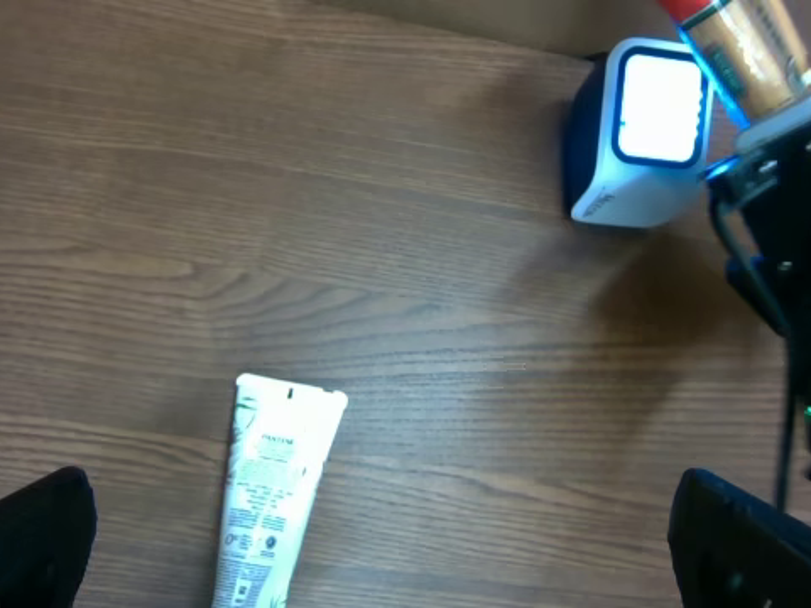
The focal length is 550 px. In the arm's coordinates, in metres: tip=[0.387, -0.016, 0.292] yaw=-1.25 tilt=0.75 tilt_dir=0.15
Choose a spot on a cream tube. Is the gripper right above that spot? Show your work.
Cream tube: pixel (288, 414)
Where the gripper would land: (304, 471)
Gap right in the image ≈ -0.012 m
Gap up in the image ≈ 0.036 m
Image right, in the arm's axes = (cos(yaw), sin(yaw)) = (cos(-1.25), sin(-1.25)) = (0.315, -0.949)
Image up, in the arm's axes = (-sin(yaw), cos(yaw)) = (0.949, 0.315)
Move = gap right × image right + gap up × image up = -0.012 × (0.315, -0.949) + 0.036 × (0.949, 0.315) = (0.030, 0.023) m
Goal = tip + move = (0.387, -0.016) + (0.030, 0.023) = (0.417, 0.007) m
Distance to move = √(0.030² + 0.023²) = 0.038 m
Lined up (within 0.02 m)? 0.038 ≥ 0.02, so no
